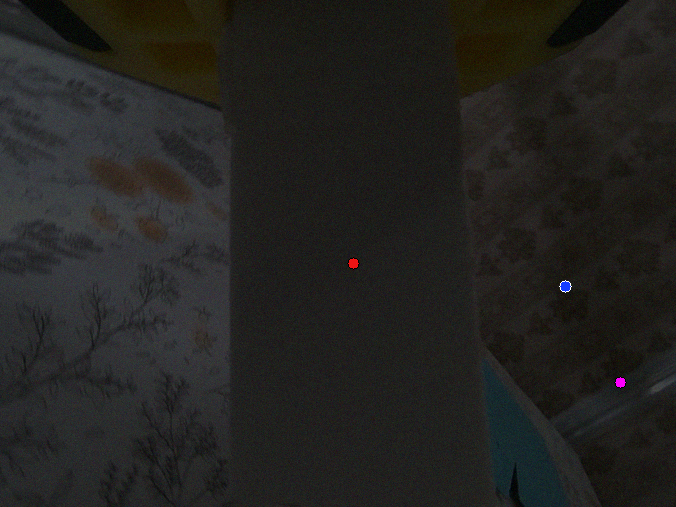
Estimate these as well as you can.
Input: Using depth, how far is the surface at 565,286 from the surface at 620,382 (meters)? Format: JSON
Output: {"value_m": 0.194}
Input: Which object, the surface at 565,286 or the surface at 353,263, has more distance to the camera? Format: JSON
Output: {"value": "surface at 565,286"}
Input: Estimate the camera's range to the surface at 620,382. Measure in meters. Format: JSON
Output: {"value_m": 0.724}
